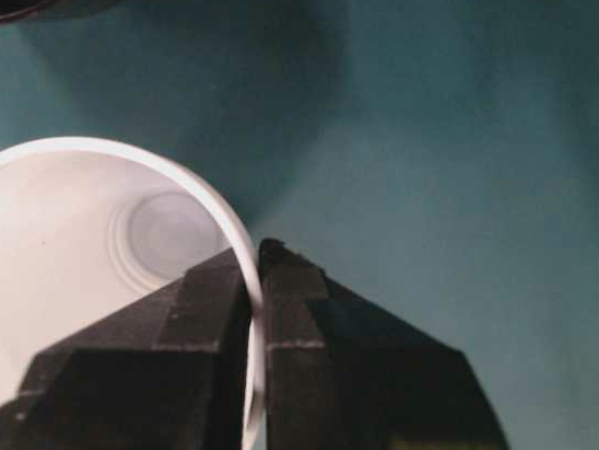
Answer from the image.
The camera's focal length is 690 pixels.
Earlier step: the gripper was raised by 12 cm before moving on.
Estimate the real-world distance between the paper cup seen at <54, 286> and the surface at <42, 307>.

They're about 0.6cm apart.

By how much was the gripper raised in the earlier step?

12 cm

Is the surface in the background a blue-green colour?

Yes, the background surface is blue-green.

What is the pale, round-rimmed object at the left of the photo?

a cup

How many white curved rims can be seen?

There is one white curved rim.

